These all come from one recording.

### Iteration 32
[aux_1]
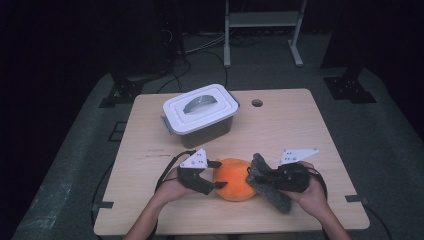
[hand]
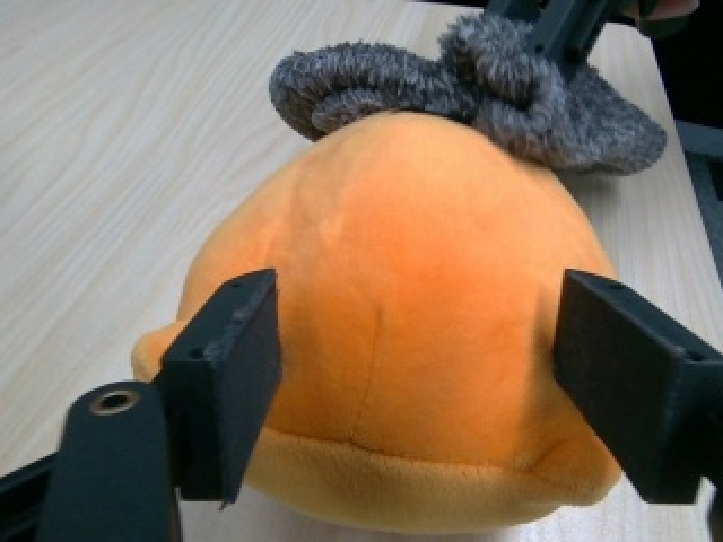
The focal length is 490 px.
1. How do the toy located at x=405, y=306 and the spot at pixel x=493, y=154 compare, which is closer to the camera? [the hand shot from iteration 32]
toy located at x=405, y=306
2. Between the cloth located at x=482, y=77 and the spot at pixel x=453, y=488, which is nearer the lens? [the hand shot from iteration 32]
spot at pixel x=453, y=488

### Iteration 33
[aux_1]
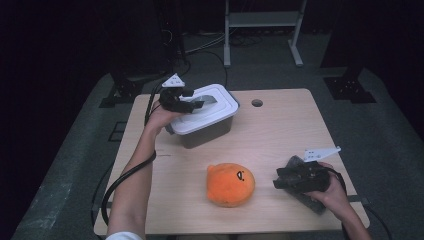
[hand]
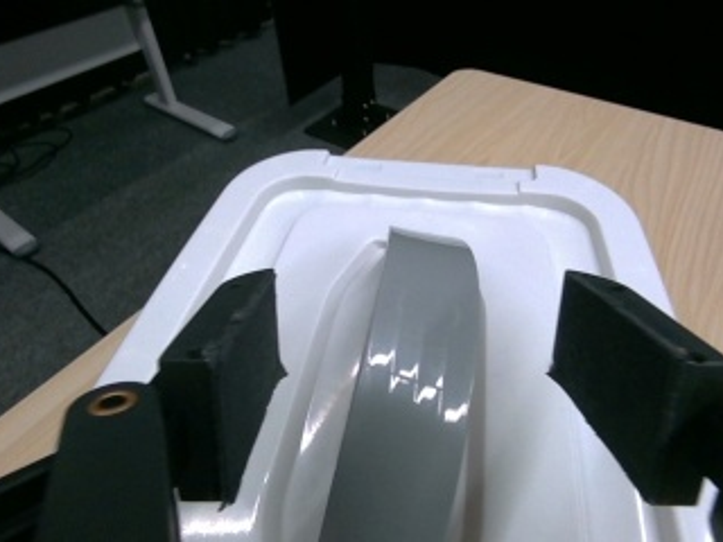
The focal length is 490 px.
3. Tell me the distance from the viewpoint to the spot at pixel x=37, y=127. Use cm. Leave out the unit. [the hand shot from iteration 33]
192.8
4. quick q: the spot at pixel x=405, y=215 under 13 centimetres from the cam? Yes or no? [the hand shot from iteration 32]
yes
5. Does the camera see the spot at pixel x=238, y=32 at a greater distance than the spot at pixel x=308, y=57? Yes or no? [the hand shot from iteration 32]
yes
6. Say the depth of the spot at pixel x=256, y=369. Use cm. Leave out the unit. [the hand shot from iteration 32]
8.2
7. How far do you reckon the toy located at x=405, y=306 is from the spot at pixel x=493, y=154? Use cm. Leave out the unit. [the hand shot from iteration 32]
5.7
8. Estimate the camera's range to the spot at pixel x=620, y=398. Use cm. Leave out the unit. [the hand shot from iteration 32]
7.7
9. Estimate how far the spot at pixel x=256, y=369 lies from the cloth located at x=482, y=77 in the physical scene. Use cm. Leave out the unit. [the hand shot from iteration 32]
11.2
